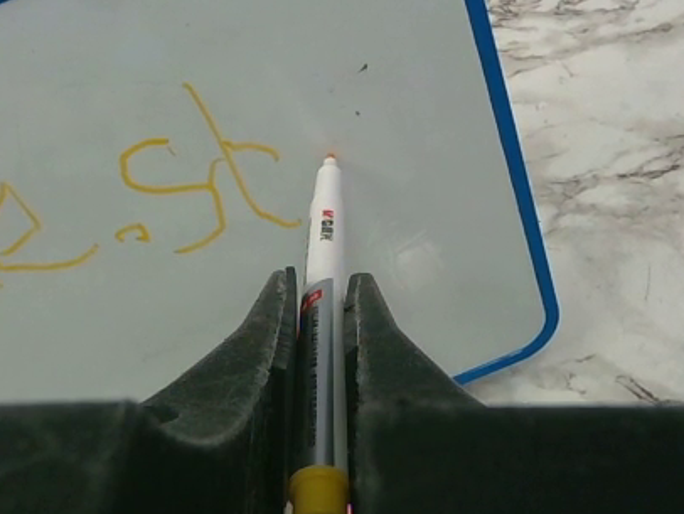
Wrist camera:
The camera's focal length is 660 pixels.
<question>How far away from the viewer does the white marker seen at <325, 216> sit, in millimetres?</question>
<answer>176 millimetres</answer>
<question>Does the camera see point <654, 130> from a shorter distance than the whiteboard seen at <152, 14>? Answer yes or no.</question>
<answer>No</answer>
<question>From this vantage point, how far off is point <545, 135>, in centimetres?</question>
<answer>35.7 centimetres</answer>
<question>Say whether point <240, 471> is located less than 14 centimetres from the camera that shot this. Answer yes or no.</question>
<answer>Yes</answer>
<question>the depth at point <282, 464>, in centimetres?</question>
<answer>9.3 centimetres</answer>
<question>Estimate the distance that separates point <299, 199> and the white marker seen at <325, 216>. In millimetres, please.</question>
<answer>49 millimetres</answer>
